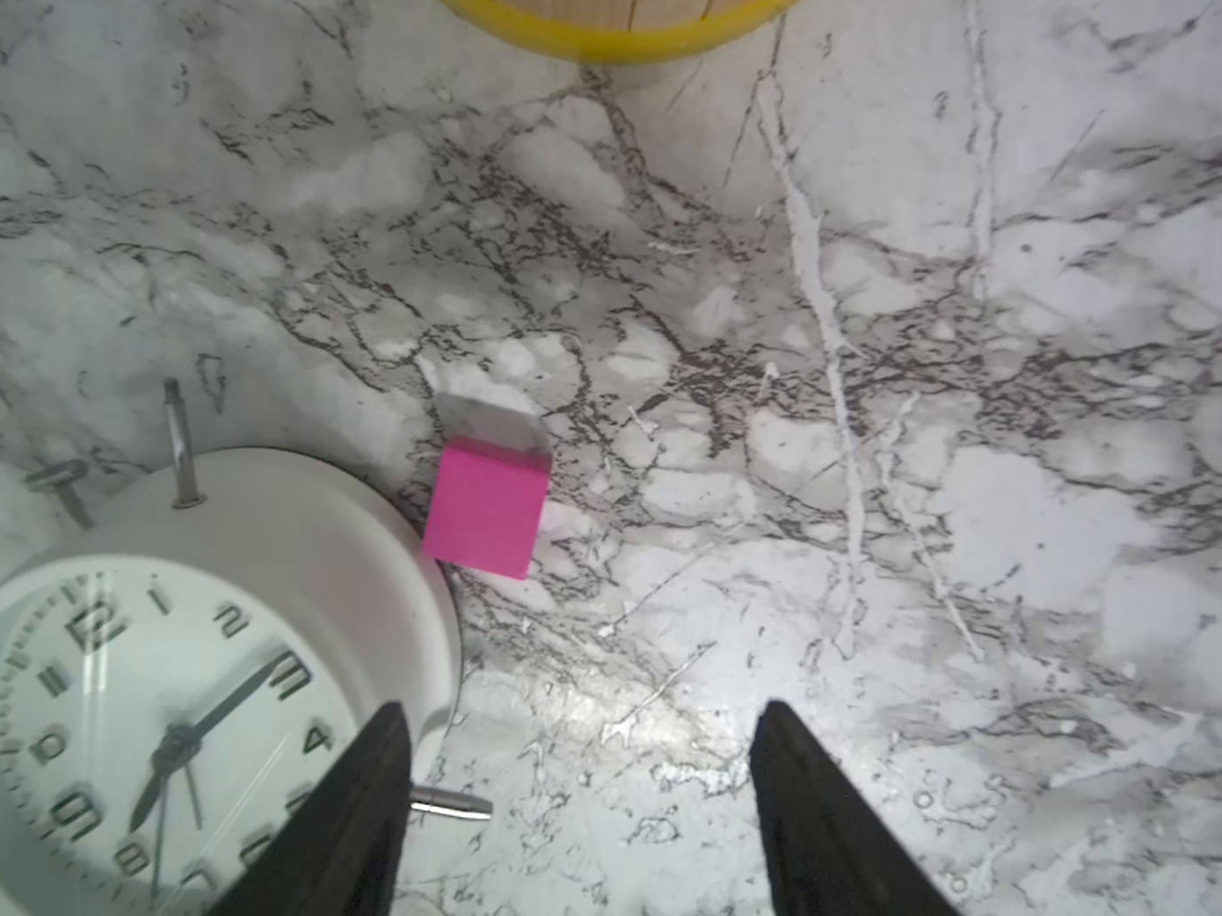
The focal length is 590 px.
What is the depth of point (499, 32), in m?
0.15
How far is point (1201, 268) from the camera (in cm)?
16.2
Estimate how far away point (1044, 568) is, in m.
0.17
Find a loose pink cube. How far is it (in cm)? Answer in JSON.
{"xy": [487, 512], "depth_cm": 15.9}
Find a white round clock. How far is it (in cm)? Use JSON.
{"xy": [166, 684], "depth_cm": 13.6}
